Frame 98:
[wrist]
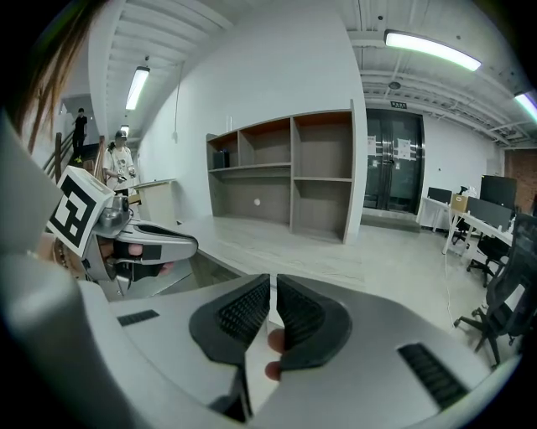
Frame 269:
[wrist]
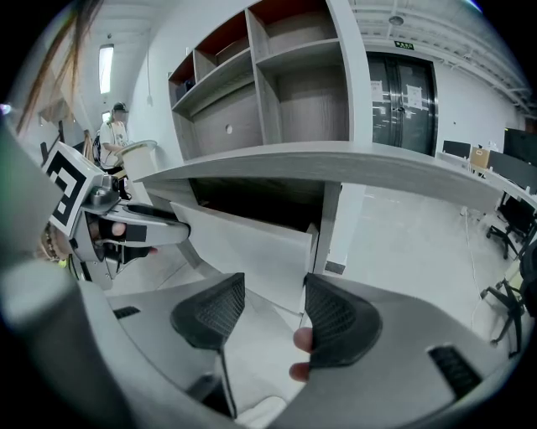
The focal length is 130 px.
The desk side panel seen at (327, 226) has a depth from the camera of 101 mm.
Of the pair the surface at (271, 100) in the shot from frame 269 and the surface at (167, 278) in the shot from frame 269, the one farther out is the surface at (167, 278) in the shot from frame 269.
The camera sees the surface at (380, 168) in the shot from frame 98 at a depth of 2316 mm.
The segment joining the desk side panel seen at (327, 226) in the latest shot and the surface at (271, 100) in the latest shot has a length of 465 mm.
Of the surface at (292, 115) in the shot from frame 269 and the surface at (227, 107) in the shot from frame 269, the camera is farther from the surface at (227, 107) in the shot from frame 269.
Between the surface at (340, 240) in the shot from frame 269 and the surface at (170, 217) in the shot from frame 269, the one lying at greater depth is the surface at (340, 240) in the shot from frame 269.
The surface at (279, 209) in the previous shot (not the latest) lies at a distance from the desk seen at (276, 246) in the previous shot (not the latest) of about 302 mm.
